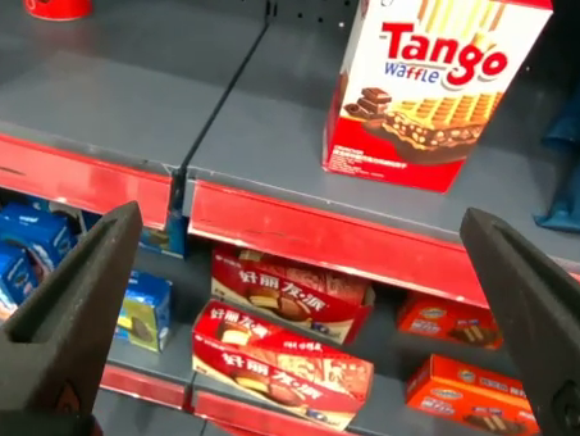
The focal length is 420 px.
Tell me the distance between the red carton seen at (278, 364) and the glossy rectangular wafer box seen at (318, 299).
about 13.1 cm
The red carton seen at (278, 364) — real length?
about 23.6 cm
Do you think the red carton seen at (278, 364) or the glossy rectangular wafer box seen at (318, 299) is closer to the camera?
the red carton
